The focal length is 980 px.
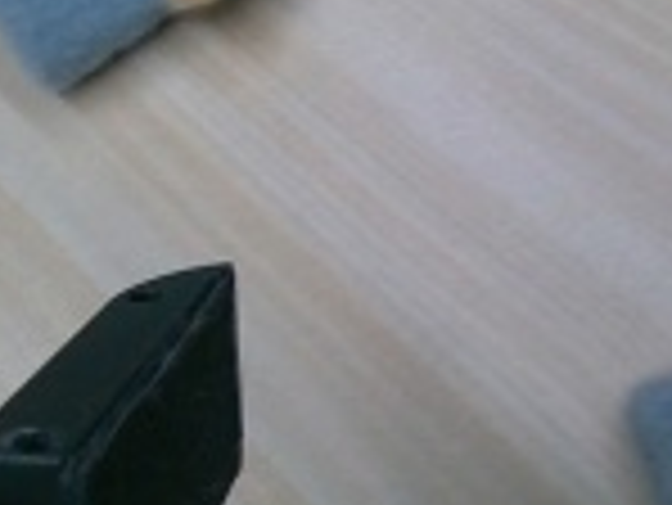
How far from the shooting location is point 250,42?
19.0 centimetres

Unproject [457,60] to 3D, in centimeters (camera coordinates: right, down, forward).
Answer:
(2.3, -3.5, 17.9)

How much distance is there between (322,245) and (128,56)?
0.189ft

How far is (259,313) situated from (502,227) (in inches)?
1.69

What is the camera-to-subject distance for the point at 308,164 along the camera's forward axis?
0.577 ft

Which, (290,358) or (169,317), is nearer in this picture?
(169,317)

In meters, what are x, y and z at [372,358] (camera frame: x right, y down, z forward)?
(0.006, 0.017, 0.158)

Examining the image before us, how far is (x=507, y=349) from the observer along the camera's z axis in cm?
15.4

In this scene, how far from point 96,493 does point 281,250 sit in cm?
10.3

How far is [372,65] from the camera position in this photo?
18.2cm

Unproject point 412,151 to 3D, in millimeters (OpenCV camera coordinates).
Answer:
(14, -18, 173)

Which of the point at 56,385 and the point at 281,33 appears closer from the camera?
the point at 56,385

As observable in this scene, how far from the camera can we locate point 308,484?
15.2cm

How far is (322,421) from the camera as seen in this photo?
6.13 inches

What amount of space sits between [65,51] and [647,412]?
0.385 ft

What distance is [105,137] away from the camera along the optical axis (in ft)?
0.61

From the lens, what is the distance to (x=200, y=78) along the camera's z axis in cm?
18.8

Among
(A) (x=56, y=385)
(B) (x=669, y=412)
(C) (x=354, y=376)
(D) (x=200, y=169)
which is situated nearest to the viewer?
(A) (x=56, y=385)

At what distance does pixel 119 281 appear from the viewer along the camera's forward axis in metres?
0.17

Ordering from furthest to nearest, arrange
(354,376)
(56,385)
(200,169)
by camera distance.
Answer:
(200,169) > (354,376) > (56,385)

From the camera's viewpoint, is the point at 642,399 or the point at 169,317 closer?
the point at 169,317
